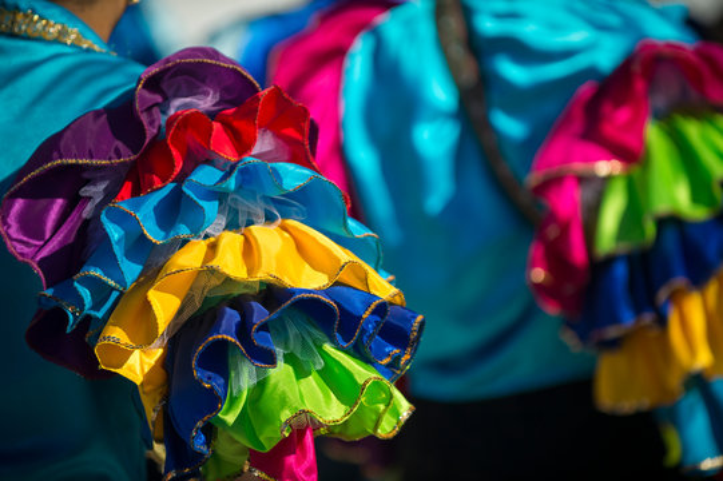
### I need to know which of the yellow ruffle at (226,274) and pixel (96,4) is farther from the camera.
pixel (96,4)

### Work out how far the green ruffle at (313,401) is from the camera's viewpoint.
105.3 centimetres

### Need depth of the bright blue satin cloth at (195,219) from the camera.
106.8 centimetres

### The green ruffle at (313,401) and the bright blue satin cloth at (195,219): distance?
17.6 centimetres

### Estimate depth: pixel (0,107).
115.6 centimetres

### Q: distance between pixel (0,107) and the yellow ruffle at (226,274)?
28.2 centimetres

